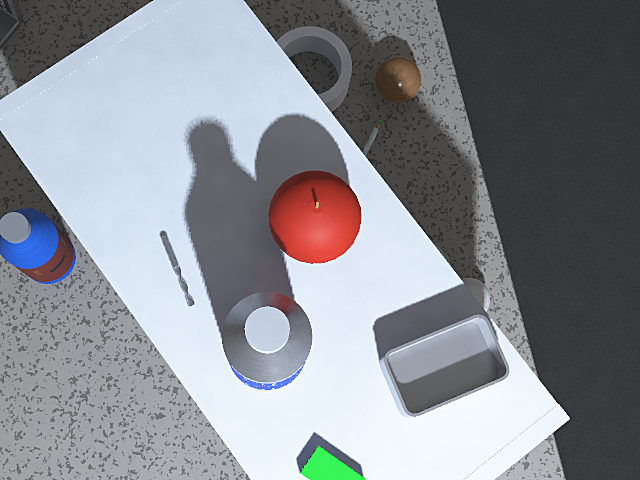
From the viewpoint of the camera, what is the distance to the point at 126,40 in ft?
2.803

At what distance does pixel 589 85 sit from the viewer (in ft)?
7.145

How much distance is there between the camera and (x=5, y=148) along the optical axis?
1193mm

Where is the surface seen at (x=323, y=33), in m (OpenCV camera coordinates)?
(0.004, -0.250, 1.195)

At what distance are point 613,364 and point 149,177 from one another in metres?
1.469

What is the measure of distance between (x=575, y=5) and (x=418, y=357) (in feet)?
5.305

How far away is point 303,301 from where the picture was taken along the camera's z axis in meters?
0.815

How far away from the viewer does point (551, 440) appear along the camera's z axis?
1.156 metres

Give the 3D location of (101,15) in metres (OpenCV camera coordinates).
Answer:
(-0.274, -0.281, 1.235)

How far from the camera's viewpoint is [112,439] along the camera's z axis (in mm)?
1130

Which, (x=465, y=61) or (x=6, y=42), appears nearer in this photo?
(x=6, y=42)

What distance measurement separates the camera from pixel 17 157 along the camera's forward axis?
1192 mm

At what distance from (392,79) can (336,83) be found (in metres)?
0.067

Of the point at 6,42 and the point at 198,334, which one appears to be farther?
the point at 6,42

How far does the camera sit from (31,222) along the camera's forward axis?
3.377ft

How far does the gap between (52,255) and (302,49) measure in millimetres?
404
